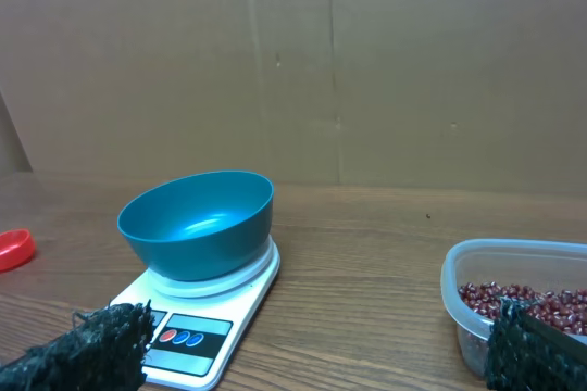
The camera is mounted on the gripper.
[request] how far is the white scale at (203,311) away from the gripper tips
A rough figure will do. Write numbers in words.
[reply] two hundred eighty-five millimetres
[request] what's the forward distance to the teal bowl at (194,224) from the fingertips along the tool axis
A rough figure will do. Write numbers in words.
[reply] three hundred twenty-five millimetres
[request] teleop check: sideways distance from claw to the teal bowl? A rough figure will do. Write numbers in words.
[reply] one hundred sixty-nine millimetres to the left
